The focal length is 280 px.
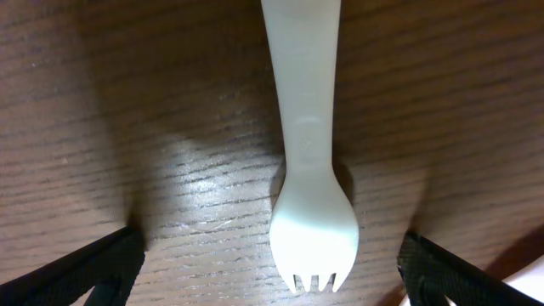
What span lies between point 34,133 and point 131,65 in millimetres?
37

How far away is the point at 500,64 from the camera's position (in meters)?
0.07

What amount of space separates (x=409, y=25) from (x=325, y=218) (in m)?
0.05

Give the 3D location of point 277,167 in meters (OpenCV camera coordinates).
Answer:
(0.002, 0.005, 0.081)

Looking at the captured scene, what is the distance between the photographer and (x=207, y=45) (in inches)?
2.56

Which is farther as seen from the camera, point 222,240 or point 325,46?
point 222,240

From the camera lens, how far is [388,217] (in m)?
0.09

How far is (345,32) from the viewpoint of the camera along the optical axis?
0.207 feet

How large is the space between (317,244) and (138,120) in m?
0.06

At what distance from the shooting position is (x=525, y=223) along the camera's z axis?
0.09 metres

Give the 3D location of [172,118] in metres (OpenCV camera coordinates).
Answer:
(-0.026, -0.009, 0.074)

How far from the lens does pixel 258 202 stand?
8.7 centimetres

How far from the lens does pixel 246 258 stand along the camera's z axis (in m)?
0.10

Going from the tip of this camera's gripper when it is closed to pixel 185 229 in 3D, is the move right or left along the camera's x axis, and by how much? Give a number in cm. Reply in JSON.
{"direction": "left", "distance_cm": 2.8}

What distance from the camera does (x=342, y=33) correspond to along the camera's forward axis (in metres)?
0.06

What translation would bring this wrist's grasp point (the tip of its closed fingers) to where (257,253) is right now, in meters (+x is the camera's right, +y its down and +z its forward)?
(-0.004, 0.001, 0.003)

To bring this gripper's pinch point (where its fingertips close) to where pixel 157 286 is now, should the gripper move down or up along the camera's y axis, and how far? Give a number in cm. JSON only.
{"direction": "down", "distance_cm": 1.9}

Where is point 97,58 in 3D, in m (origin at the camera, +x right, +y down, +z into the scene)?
(-0.042, -0.023, 0.067)

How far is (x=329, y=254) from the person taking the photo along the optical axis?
0.266 ft

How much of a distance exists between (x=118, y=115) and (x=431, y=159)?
0.09 meters

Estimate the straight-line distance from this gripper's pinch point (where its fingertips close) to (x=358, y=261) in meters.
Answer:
0.03

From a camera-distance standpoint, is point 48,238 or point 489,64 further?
point 48,238

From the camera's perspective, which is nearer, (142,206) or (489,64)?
(489,64)

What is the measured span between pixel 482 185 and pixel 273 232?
64mm

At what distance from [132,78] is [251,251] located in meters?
0.07
